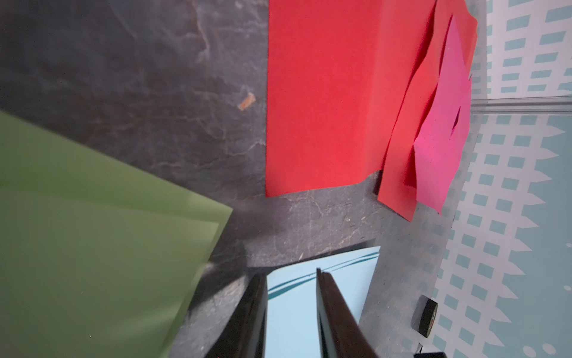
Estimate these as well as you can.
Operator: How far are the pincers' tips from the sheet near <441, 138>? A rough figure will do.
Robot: about 31 centimeters
